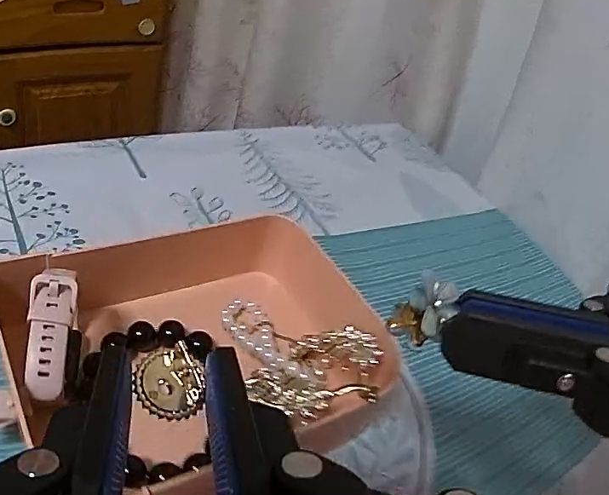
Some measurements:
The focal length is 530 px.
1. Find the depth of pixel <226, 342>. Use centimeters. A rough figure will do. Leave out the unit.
28
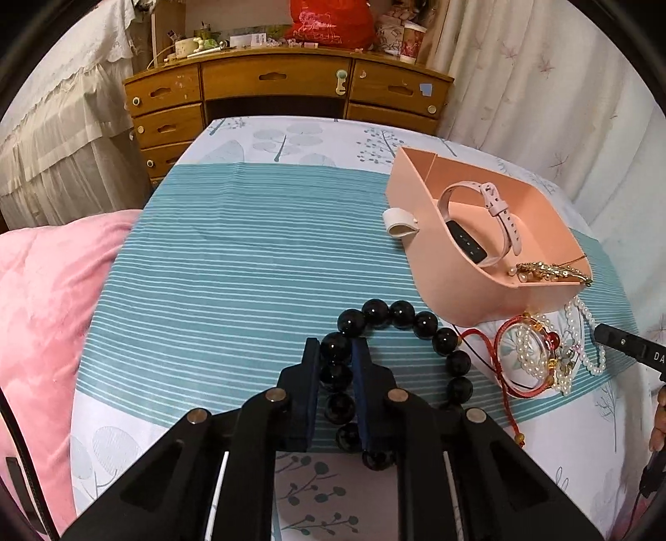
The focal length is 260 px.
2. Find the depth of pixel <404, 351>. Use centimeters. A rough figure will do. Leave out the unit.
14
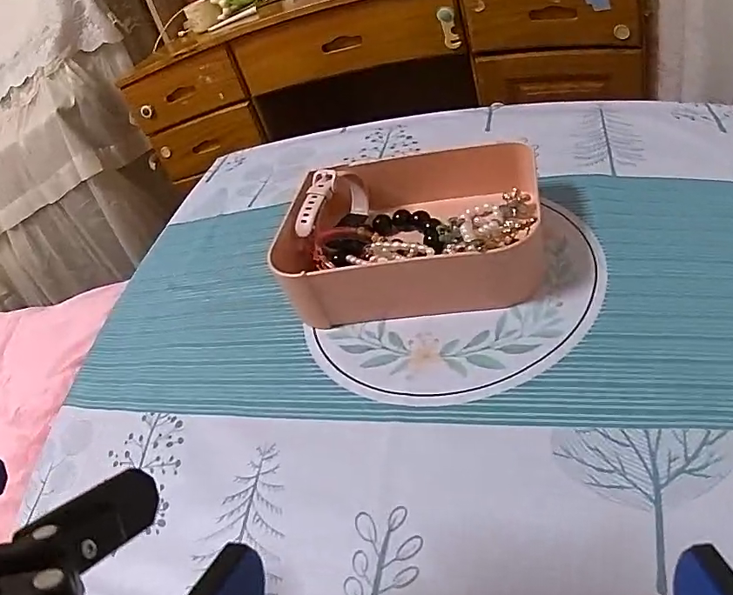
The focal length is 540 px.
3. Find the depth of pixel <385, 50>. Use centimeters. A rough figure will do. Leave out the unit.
102
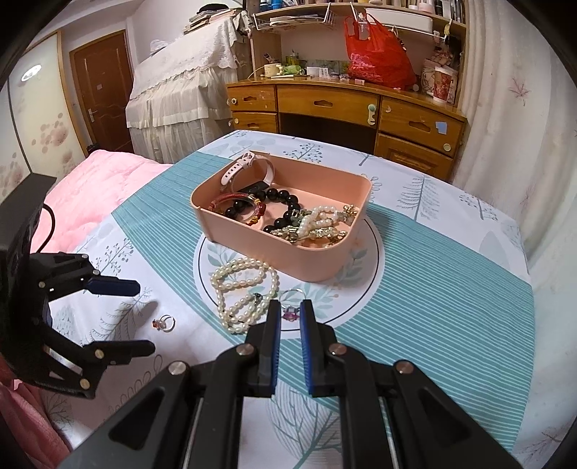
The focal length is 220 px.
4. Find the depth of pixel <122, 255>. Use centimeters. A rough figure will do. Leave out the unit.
24
